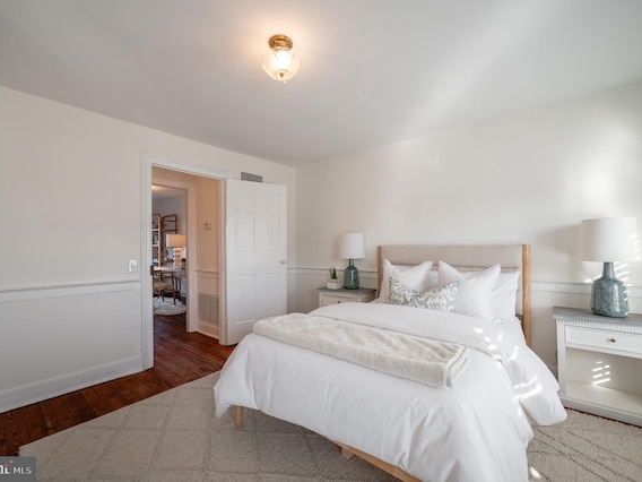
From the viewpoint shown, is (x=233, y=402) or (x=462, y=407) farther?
(x=233, y=402)

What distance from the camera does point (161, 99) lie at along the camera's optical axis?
2431 mm

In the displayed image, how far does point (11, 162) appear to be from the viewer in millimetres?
2288

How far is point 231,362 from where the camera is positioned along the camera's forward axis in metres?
1.94

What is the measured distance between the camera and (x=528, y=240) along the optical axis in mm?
2722

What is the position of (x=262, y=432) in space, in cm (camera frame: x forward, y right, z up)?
(197, -40, -131)

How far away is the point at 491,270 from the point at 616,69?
1.70m

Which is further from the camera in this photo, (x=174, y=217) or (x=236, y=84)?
(x=174, y=217)

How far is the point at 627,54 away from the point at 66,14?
3.46 metres

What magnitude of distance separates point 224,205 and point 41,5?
2361 millimetres

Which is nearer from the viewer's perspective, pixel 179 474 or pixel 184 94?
pixel 179 474

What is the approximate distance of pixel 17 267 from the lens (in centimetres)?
231

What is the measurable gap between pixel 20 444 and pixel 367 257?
3.42 metres

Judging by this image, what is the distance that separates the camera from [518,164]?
2.79m

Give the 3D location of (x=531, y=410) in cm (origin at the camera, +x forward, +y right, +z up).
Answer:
(171, 125, -100)

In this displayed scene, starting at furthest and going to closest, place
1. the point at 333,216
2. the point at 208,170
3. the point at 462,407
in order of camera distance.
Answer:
the point at 333,216 → the point at 208,170 → the point at 462,407

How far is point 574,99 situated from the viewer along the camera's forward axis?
99.3 inches

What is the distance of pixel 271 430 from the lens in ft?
6.54

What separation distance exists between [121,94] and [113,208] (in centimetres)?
107

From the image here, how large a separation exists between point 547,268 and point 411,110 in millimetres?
1897

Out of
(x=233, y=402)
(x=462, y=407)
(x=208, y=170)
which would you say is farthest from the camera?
(x=208, y=170)

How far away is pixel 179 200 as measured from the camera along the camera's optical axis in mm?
7245

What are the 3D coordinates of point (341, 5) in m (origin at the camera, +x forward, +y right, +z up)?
(1.50, 0.11, 1.22)
